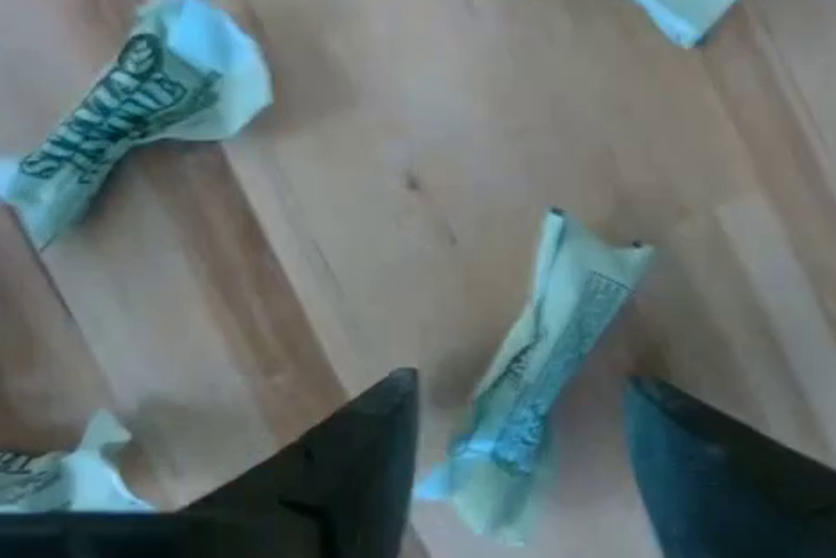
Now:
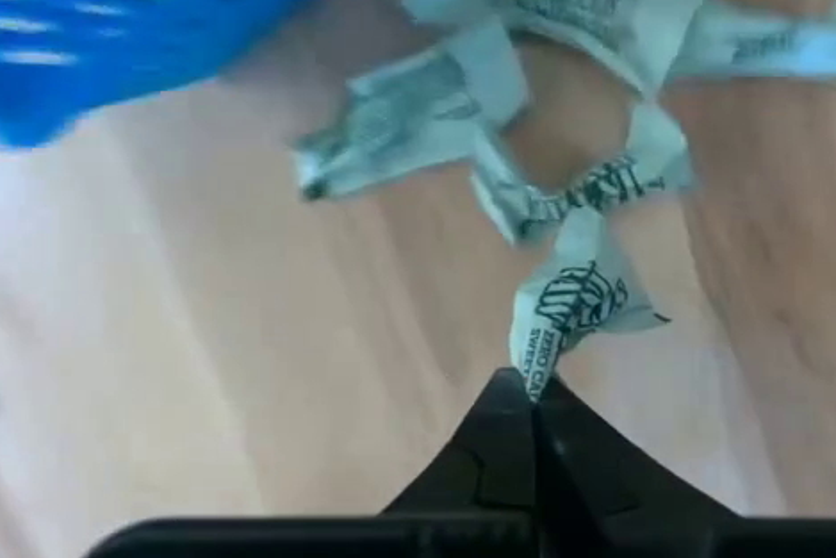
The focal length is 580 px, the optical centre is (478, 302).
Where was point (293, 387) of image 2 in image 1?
out of view
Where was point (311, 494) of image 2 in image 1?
out of view
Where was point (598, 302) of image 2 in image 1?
moved
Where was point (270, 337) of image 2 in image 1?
out of view
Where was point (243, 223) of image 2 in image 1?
out of view
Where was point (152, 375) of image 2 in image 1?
out of view
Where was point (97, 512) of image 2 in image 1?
out of view
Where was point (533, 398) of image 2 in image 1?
on the gripper
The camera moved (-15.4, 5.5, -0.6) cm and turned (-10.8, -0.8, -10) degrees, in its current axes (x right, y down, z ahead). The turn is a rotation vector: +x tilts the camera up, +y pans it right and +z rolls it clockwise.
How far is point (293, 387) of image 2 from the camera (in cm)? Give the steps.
In image 1: out of view, so can't triangulate
Depth by eye ≈ 16.4 cm
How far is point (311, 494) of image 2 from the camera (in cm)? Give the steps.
In image 1: out of view, so can't triangulate
Depth by eye ≈ 17.2 cm
